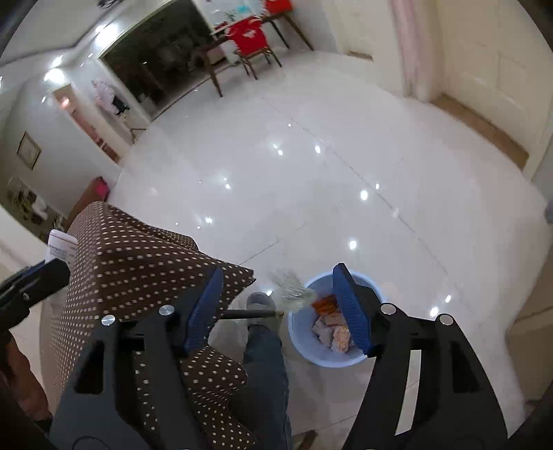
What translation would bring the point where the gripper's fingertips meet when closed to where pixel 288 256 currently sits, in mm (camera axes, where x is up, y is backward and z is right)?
(-135, -754, 43)

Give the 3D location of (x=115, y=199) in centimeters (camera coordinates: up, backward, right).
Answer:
(20.1, -215.2, -204.9)

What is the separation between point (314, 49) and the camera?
2236 mm

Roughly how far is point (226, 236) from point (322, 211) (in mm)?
490

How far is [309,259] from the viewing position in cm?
84.0

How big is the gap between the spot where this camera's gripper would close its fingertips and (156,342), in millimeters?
86

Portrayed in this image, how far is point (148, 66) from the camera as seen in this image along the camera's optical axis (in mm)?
3249

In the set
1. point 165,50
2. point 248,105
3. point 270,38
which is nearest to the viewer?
point 248,105

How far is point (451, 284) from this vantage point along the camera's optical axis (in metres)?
0.554

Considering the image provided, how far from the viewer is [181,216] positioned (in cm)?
131.1

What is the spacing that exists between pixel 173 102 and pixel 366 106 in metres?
3.936

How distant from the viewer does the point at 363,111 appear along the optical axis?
1.205 m

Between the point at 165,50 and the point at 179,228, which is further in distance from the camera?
the point at 165,50

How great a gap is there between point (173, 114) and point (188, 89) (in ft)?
4.055

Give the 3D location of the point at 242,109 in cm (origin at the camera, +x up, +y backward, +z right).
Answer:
(101.0, -185.7, -33.4)

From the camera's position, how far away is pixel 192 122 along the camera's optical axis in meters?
2.248

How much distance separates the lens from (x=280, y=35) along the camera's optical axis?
252.5cm

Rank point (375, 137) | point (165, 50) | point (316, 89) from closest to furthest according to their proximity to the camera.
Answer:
1. point (375, 137)
2. point (316, 89)
3. point (165, 50)

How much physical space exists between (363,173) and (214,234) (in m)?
0.815

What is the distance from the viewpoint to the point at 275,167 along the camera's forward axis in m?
1.207

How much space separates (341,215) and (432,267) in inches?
17.55

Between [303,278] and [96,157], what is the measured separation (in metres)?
3.374

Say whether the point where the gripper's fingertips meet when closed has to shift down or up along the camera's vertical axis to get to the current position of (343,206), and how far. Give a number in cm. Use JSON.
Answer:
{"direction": "up", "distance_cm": 7.6}

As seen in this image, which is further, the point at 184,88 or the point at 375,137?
the point at 184,88

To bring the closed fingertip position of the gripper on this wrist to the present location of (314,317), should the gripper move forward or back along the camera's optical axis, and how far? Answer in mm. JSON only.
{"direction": "forward", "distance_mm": 475}

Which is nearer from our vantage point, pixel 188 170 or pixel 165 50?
pixel 188 170

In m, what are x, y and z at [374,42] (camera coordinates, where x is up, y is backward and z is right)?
(1.145, -0.963, 0.647)
